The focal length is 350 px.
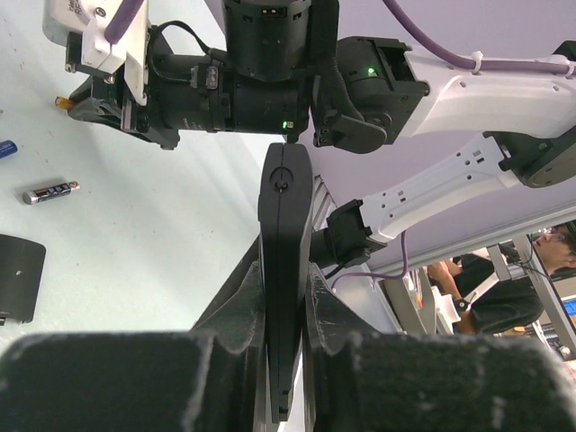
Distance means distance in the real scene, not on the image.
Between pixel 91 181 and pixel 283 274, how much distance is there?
0.975 ft

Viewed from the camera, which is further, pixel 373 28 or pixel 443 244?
pixel 443 244

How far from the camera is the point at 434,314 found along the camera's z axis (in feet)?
3.51

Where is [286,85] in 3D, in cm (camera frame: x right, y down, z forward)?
(-0.3, -9.6, 25.1)

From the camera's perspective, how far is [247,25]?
20.1 centimetres

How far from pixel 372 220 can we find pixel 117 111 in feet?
1.16

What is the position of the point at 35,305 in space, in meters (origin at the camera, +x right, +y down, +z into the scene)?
(-0.175, 0.059, 0.238)

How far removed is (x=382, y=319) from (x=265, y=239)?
0.85 m

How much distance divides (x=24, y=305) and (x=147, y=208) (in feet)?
0.50

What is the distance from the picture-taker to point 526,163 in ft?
1.22

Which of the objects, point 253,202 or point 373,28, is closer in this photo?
point 253,202

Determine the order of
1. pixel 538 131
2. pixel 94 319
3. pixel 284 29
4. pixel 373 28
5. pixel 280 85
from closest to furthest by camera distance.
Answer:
pixel 284 29
pixel 280 85
pixel 94 319
pixel 538 131
pixel 373 28

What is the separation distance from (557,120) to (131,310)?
0.42 m

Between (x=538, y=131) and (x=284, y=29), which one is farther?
(x=538, y=131)

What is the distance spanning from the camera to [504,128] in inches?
12.85

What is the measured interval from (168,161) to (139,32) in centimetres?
22.0

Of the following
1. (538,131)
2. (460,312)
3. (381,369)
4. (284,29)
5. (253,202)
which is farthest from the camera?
(460,312)

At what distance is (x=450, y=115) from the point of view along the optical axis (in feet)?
0.97

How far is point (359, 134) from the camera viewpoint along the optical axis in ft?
0.86

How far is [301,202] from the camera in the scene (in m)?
0.08

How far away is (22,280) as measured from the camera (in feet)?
0.77

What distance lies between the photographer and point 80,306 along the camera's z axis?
0.27 metres

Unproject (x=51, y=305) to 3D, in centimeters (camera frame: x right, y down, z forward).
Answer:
(-17.3, 6.3, 25.2)
